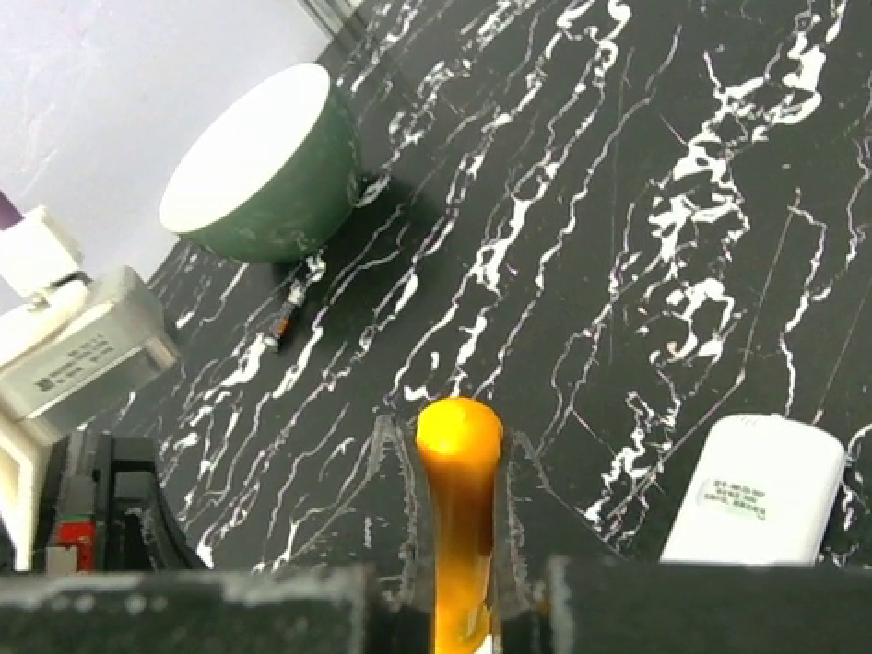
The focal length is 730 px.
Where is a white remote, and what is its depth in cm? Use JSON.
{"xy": [764, 485], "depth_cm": 22.9}
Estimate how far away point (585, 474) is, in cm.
29.2
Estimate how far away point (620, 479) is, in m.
0.28
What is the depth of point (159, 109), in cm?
67.4
